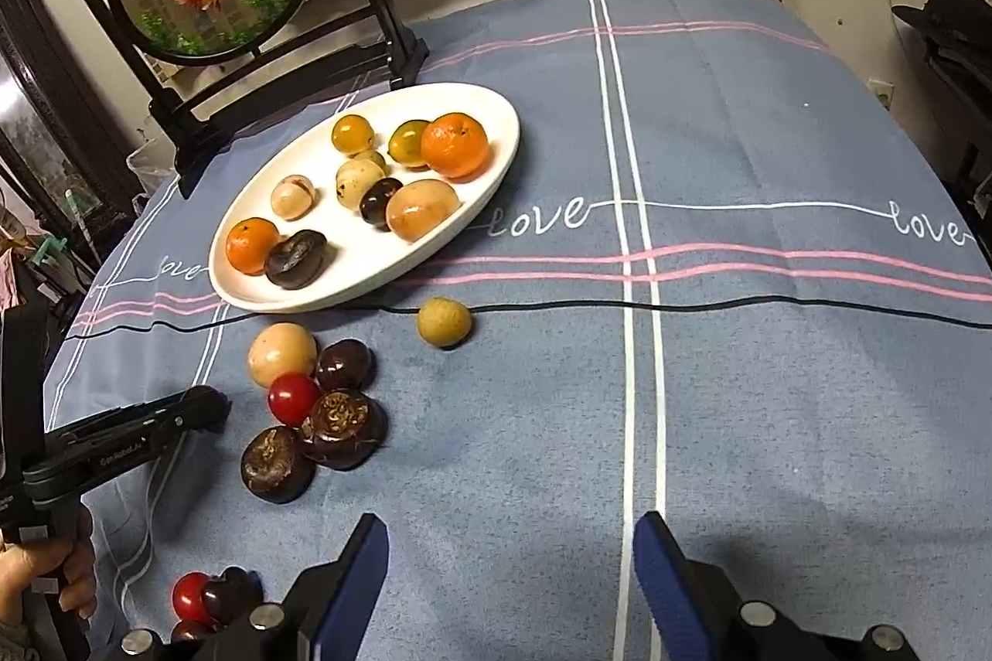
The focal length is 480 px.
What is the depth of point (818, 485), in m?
0.160
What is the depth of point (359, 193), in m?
0.297
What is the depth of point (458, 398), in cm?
22.9
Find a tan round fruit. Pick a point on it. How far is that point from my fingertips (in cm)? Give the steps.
Where the fingertips would meet: pixel (518, 531), depth ≈ 12.9 cm
Tan round fruit: pixel (444, 322), depth ≈ 23.6 cm
Forward = object depth - fingertip depth = 23.6 - 12.9 = 10.7 cm
Right of the fingertips ≈ -3.6 cm
Down from the fingertips ≈ -7.6 cm
Distance = sqrt(forward^2 + right^2 + down^2) = sqrt(10.7^2 + (-3.6)^2 + (-7.6)^2) = 13.6 cm
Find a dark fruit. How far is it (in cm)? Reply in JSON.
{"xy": [277, 473], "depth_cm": 22.1}
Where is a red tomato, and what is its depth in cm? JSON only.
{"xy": [294, 396], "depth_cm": 23.4}
